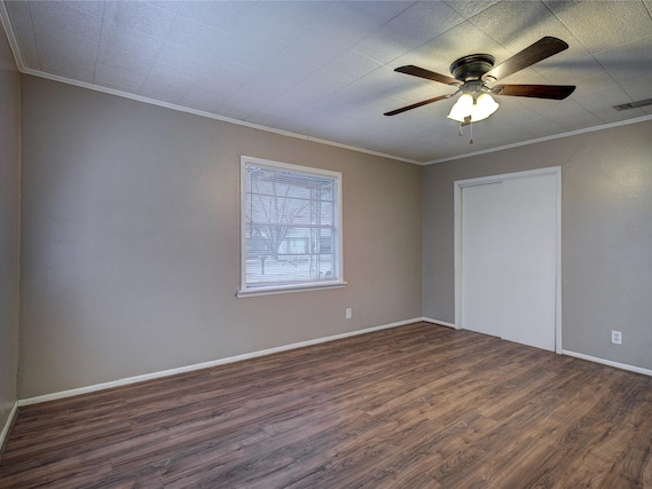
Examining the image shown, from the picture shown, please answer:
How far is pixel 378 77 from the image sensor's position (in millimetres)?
2624

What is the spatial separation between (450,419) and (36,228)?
11.2 feet

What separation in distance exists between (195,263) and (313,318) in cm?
158

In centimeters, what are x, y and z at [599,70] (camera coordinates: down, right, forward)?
(-125, 197, 245)

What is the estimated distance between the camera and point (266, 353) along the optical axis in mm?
3869

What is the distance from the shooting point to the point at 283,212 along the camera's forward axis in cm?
403

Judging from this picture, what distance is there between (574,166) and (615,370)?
218 centimetres

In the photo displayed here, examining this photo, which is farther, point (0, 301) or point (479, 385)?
point (479, 385)

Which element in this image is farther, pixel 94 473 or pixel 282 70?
pixel 282 70

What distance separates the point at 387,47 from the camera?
2.23 metres

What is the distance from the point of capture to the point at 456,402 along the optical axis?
9.04 ft

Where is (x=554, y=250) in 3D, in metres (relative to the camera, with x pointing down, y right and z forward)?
(0.07, 2.68, 4.02)

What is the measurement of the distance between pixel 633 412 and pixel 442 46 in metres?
3.02

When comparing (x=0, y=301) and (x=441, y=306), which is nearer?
(x=0, y=301)

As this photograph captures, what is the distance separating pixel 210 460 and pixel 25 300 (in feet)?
6.23

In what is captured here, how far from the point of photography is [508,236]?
4491mm

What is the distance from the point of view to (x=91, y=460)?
2053 millimetres

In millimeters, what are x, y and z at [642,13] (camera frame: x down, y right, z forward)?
(-1244, 1700, 1831)

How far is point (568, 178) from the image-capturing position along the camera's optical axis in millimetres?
3861

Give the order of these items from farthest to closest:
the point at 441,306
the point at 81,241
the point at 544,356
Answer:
the point at 441,306 → the point at 544,356 → the point at 81,241

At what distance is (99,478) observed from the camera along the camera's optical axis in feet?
6.26

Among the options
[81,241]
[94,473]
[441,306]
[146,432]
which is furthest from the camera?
[441,306]

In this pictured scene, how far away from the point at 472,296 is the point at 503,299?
46 cm
